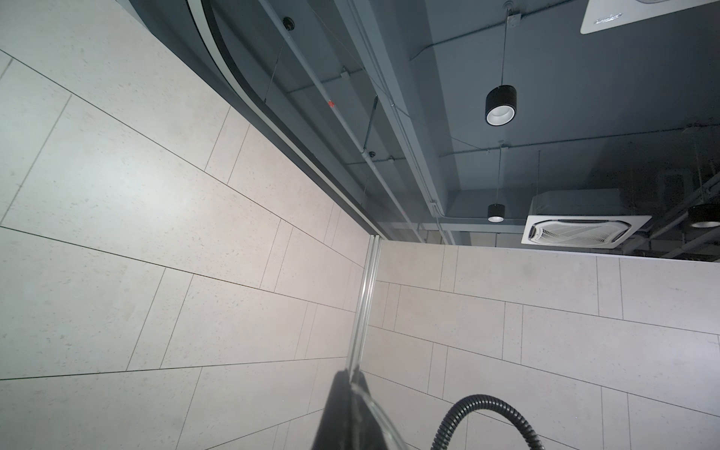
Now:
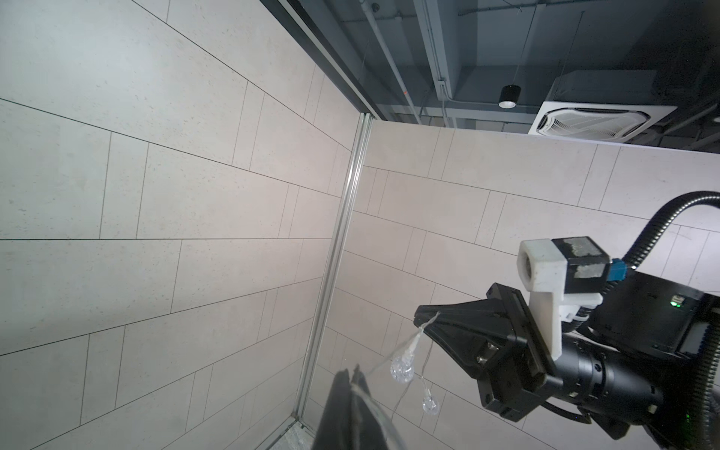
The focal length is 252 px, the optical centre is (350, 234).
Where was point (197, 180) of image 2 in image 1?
[227, 305]
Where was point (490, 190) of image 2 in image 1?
[505, 301]
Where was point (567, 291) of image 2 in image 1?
moved
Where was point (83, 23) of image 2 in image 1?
[170, 189]
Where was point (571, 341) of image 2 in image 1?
moved
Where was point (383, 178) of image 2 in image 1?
[395, 293]
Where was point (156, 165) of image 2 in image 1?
[195, 293]
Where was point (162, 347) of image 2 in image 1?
out of view
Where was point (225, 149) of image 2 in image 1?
[256, 275]
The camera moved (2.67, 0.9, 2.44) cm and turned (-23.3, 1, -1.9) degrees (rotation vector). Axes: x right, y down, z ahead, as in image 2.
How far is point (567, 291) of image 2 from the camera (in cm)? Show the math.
In image 1: it moved, so can't triangulate
Depth ~ 20.2 cm
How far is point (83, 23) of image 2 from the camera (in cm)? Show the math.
In image 1: (170, 189)
Lens distortion: small, but non-square pixels can throw off triangulation
Depth ~ 24.5 cm
